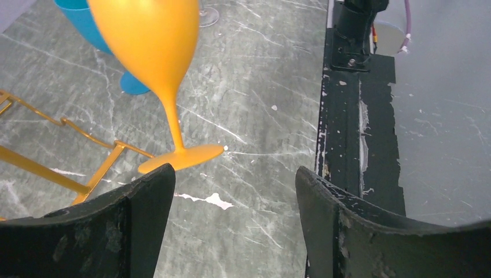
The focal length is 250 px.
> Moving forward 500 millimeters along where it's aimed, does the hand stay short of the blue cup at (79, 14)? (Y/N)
N
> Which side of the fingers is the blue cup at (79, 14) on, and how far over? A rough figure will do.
About 20 centimeters left.
